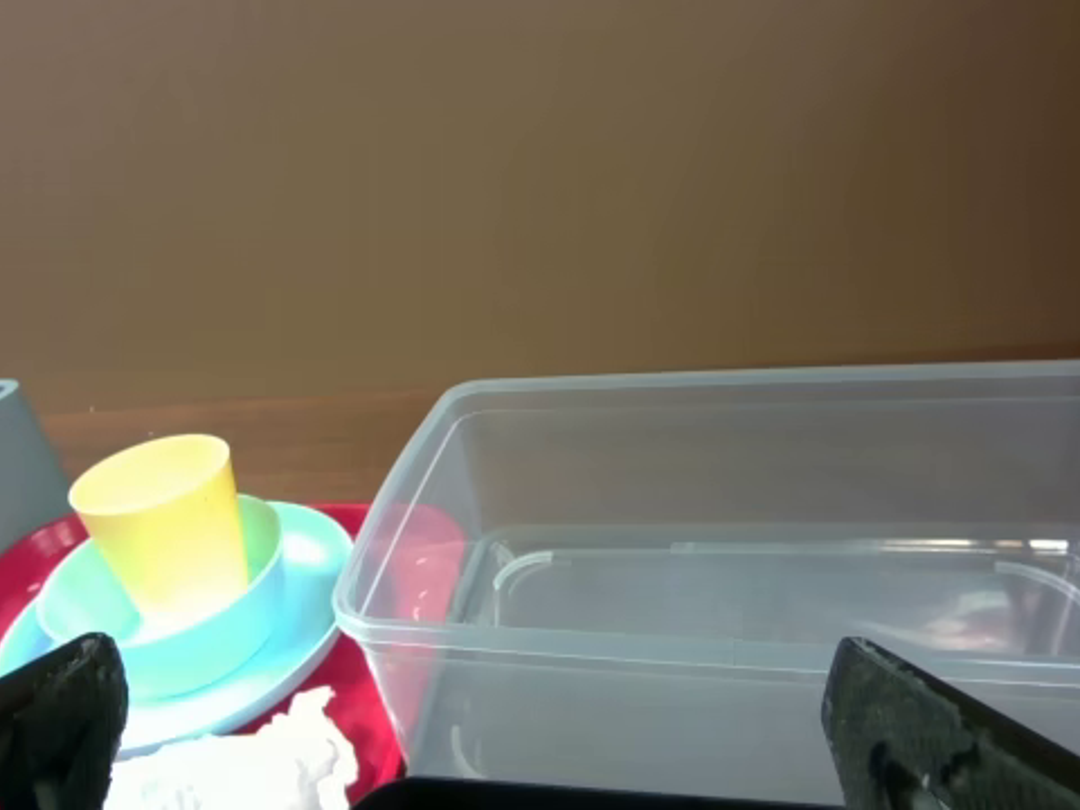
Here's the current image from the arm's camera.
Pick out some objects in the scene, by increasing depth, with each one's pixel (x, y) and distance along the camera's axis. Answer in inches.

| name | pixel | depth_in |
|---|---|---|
| yellow cup | [163, 516] | 13.2 |
| light green bowl | [82, 595] | 14.6 |

